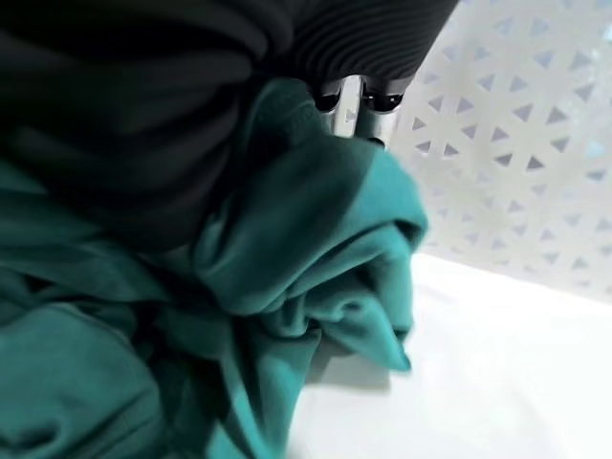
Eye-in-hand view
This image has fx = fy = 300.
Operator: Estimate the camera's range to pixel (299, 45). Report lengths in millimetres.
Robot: Approximately 63 millimeters.
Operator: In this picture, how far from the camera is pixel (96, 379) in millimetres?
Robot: I'd estimate 74 millimeters.
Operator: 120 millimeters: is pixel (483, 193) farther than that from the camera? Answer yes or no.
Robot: yes
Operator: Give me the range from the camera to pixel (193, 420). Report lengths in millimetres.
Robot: Roughly 82 millimeters.
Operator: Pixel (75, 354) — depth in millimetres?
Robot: The camera is 73 millimeters from pixel (75, 354).
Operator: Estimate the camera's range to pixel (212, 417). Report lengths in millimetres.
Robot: Maybe 83 millimeters.
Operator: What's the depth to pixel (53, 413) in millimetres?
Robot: 70 millimeters.
